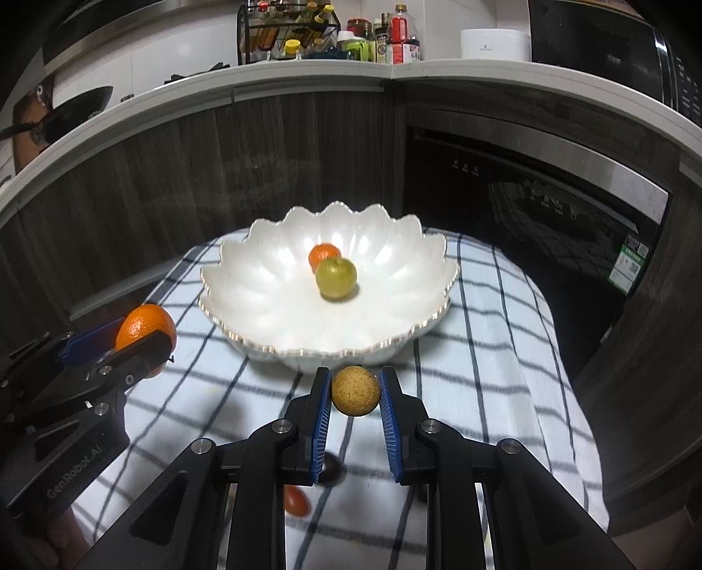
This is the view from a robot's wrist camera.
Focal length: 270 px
Making a collage where they overlap and the real depth order is kept, which of the yellow fruit located at [354, 386] or the green fruit located at [334, 276] goes behind? the green fruit
If they were exactly equal in size, which would fill less of the frame: the green fruit located at [334, 276] or the yellow fruit located at [354, 386]? the green fruit
